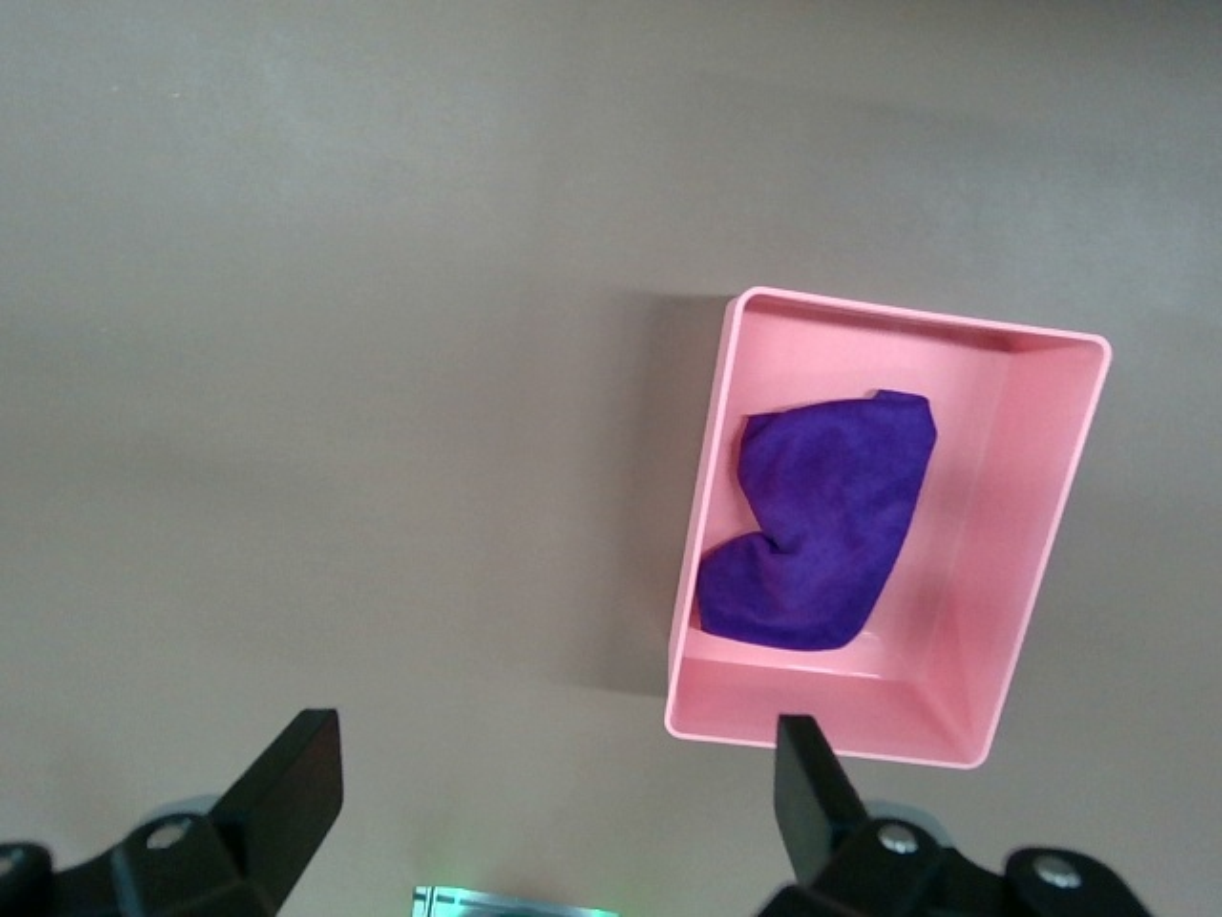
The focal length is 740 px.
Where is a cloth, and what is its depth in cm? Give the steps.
Location: (827, 516)
Opposite edges: (772, 647), (852, 399)
Size in pixels = sqrt((852 - 772)**2 + (647 - 399)**2) = 261 px
Real size ~ 21.2 cm
Depth = focal length * real size / size in pixels = 740 * 21.2 / 261 = 60.1 cm
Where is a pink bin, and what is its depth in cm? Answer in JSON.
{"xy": [1043, 556], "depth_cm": 49.7}
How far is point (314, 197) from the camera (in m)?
0.531
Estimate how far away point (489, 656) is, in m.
0.626
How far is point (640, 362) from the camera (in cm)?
56.3
